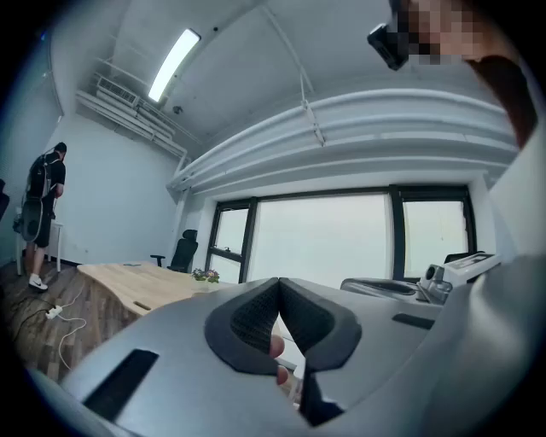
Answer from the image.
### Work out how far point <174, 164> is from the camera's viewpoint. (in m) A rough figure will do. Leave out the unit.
2.4

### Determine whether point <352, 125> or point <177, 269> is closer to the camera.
point <352, 125>

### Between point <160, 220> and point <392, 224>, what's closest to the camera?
point <392, 224>

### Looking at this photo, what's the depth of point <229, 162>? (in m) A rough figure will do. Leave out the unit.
1.4

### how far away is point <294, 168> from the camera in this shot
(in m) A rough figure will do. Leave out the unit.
1.3

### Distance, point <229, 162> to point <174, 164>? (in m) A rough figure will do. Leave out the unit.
2.1

